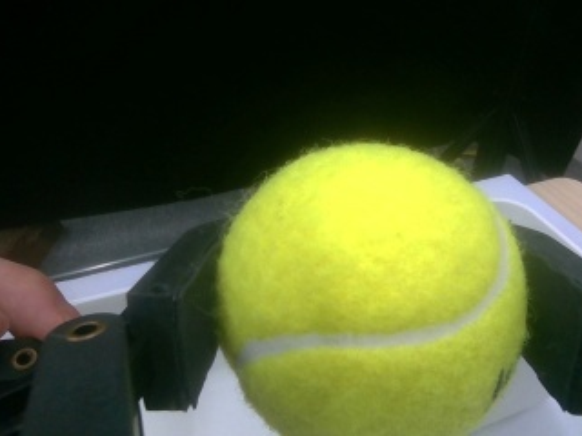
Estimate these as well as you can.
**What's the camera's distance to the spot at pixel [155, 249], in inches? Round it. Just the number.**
50

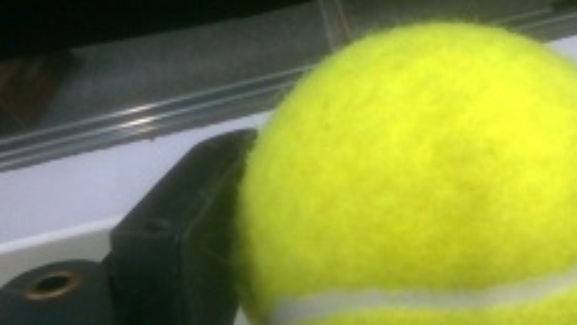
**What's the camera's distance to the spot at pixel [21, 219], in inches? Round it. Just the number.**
11

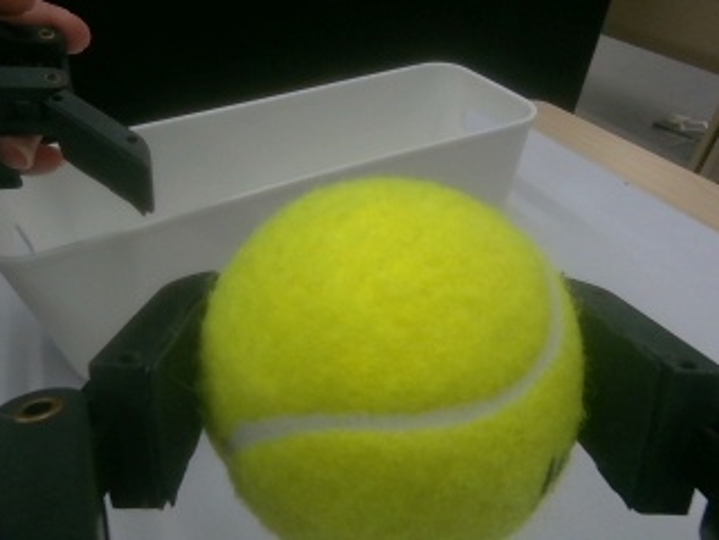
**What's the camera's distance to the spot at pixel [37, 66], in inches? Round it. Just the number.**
6

